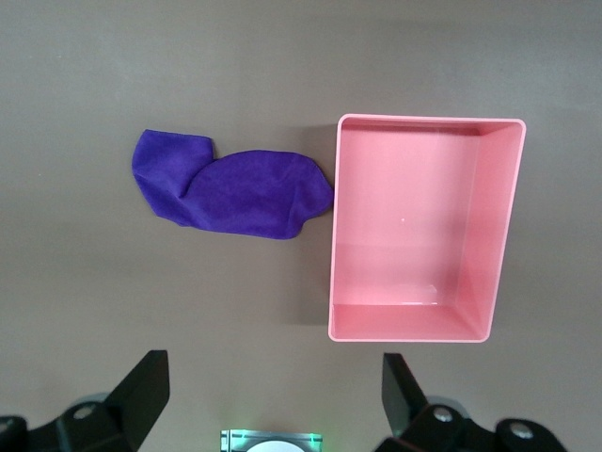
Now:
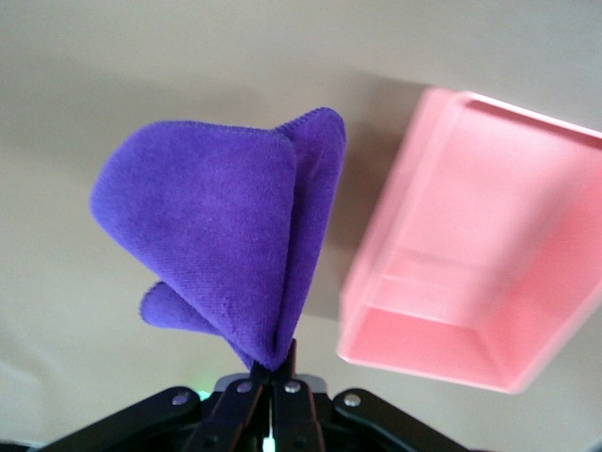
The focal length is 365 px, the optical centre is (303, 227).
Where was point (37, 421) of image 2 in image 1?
out of view
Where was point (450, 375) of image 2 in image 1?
[427, 338]
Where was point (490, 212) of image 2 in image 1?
[416, 203]
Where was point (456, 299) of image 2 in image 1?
[422, 283]
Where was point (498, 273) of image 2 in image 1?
[445, 251]
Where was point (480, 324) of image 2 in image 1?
[452, 301]
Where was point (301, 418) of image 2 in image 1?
on the gripper
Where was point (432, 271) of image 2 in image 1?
[392, 263]
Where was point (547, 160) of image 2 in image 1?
[439, 154]
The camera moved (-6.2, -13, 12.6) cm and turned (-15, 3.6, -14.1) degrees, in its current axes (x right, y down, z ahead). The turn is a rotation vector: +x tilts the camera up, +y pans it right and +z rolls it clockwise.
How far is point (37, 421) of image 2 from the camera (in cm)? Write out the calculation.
In image 1: out of view, so can't triangulate
Estimated depth ≈ 68.3 cm
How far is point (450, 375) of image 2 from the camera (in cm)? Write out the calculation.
In image 1: (427, 338)
Lens distortion: small
With the camera's turn undone = (427, 338) rotated by (15, -3.6, 14.1) degrees = (379, 261)
Shift in y = 261 − 375 = -114 px
Pixels from centre = 261 − 227 = 34 px
Depth = (focal length × move down − pixels from centre × move ahead) / shift = (365 × (-13) − 34 × 12.6) / (-114) = (-4745 − 428.4) / (-114) = -5173.4 / (-114) = 45.4 cm
